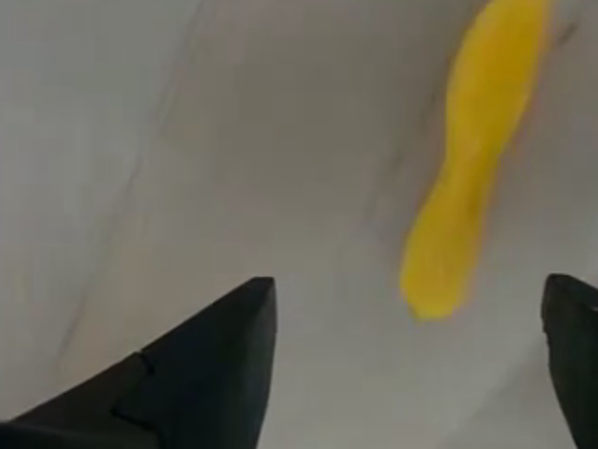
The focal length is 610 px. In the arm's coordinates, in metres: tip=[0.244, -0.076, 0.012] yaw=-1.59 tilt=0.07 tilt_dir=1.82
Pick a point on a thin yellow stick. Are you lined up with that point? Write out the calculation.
Thin yellow stick: pixel (477, 143)
Spot straight below the gripper: (392, 228)
Offset right in the image ≈ 0.018 m
Offset up in the image ≈ 0.021 m
Image right, in the arm's axes = (cos(yaw), sin(yaw)) = (cos(-1.59), sin(-1.59)) = (-0.019, -1.000)
Image up, in the arm's axes = (-sin(yaw), cos(yaw)) = (1.000, -0.019)
Move = offset right × image right + offset up × image up = 0.018 × (-0.019, -1.000) + 0.021 × (1.000, -0.019) = (0.021, -0.018) m
Goal = tip + move = (0.244, -0.076) + (0.021, -0.018) = (0.265, -0.094) m
Length of the move = √(0.021² + (-0.018)²) = 0.028 m
Lined up (within 0.02 m)? 0.028 ≥ 0.02, so no
